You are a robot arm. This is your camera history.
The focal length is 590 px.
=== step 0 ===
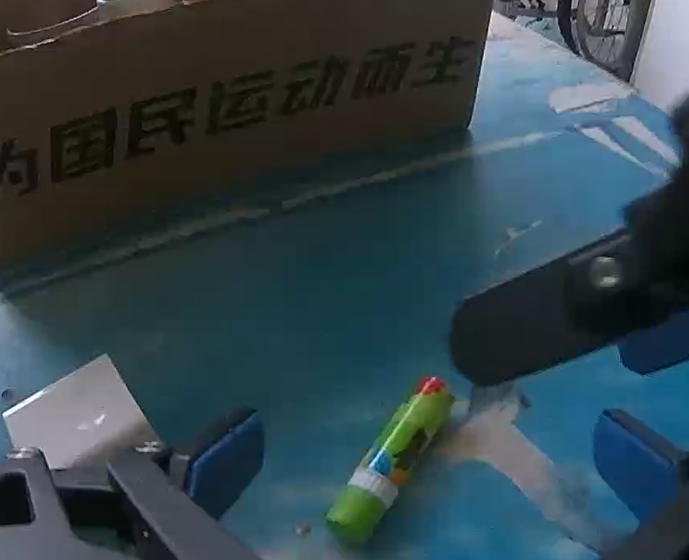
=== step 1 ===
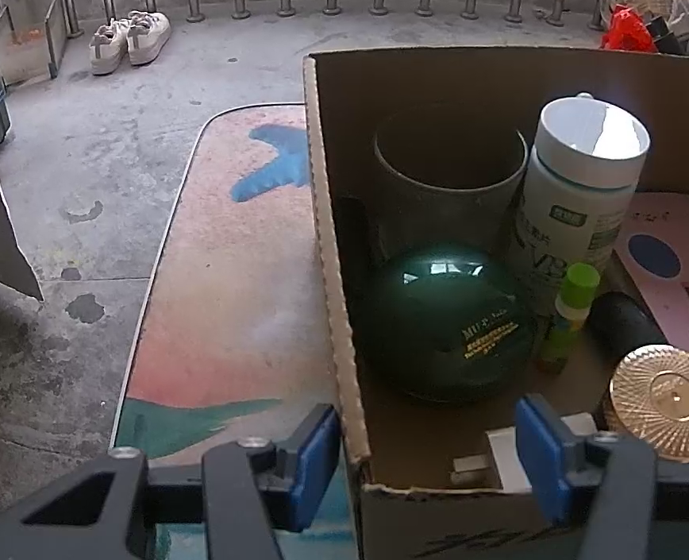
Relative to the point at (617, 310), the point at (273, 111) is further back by 158 mm.
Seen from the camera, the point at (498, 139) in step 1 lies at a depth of 337 mm.
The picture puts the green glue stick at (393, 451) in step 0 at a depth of 191 mm.
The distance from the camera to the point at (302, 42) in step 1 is 1678 mm.
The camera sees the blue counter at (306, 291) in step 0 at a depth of 273 mm.
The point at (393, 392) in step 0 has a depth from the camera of 230 mm.
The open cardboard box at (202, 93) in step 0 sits 277 mm from the camera.
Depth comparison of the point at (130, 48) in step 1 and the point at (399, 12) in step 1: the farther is the point at (399, 12) in step 1.
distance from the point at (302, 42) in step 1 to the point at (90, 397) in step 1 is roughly 1237 mm
